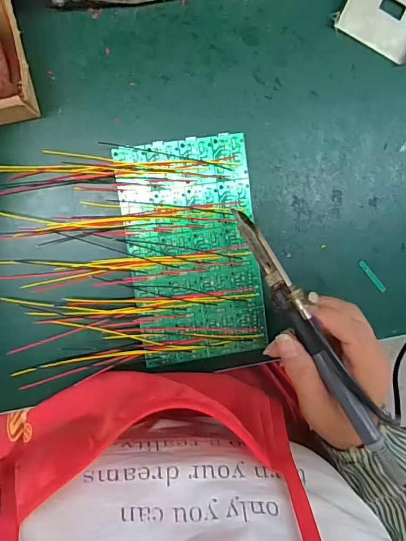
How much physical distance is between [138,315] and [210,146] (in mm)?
146

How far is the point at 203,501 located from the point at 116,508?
0.055 m

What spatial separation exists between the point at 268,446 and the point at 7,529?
169 mm

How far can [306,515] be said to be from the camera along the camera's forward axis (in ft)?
0.831

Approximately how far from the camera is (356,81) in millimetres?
344

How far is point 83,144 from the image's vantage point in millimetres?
321

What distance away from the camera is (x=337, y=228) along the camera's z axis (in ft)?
1.175

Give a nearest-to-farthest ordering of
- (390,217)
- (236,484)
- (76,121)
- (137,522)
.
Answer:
(137,522) → (236,484) → (76,121) → (390,217)

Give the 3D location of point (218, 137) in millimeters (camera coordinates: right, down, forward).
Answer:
(12, -104, 324)

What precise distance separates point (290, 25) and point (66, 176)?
0.705 ft

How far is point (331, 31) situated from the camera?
1.104 ft

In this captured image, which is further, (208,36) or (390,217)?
(390,217)

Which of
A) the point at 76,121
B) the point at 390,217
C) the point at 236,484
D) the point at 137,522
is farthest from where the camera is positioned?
the point at 390,217

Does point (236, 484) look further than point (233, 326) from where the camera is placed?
No

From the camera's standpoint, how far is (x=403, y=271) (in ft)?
1.220

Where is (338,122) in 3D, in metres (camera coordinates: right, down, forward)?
(0.113, -0.124, 0.348)

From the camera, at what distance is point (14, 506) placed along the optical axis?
24.1 cm

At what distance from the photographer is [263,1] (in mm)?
328

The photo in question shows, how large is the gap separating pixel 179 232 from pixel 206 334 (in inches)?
3.40

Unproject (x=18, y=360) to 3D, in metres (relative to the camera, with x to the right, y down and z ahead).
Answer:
(-0.151, 0.074, 0.340)

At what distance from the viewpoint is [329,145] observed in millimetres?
350

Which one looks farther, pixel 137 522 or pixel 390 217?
pixel 390 217

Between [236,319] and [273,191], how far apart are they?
0.112 meters
